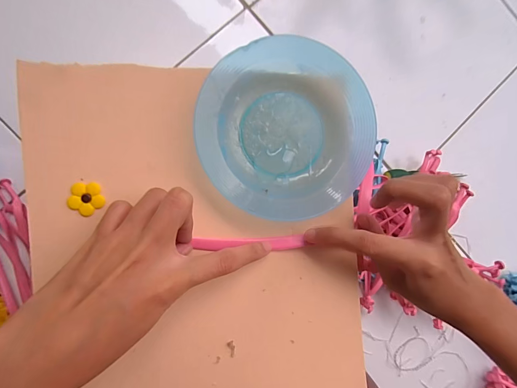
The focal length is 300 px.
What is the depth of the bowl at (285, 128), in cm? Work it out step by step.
Edges: (284, 34), (284, 221)
Physical size ≈ 14.0 cm
Apparent size = 221 − 34 = 187 px
Depth = focal length × physical size / apparent size = 300 × 14.0 / 187 = 22.5 cm
